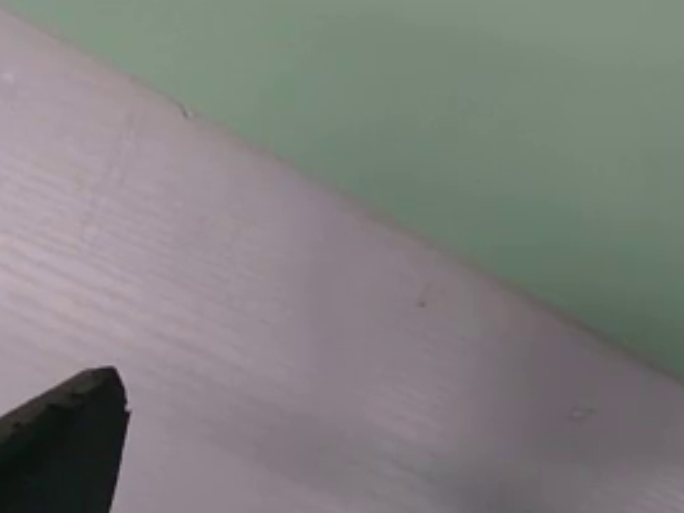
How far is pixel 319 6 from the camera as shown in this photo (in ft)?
0.68

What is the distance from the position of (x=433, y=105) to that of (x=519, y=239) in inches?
1.28

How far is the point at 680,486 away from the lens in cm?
19.7

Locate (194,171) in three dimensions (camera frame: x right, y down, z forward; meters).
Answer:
(-0.031, -0.018, 0.215)

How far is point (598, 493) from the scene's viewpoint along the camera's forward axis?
0.20m

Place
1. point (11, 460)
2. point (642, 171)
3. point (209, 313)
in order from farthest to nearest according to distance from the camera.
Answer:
point (209, 313) > point (642, 171) > point (11, 460)

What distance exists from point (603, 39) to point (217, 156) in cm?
8.3

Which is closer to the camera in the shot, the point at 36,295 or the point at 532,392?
the point at 532,392

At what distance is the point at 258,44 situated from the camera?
21.0cm

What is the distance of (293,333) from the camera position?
213mm

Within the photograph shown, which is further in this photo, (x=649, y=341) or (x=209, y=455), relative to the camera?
(x=209, y=455)

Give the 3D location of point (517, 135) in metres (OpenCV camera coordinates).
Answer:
(0.035, -0.024, 0.199)

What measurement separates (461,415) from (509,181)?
0.05m

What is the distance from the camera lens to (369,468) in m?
0.21

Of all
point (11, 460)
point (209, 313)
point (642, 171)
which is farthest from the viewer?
point (209, 313)

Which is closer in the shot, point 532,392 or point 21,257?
point 532,392

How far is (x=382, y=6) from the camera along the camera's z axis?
0.667ft

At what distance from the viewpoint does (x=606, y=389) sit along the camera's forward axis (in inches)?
7.82

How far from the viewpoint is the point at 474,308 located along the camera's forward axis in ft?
0.67

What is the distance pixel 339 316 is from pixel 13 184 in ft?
0.26

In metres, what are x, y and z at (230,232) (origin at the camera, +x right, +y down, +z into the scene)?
(-0.023, -0.005, 0.214)

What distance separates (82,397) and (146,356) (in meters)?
0.08
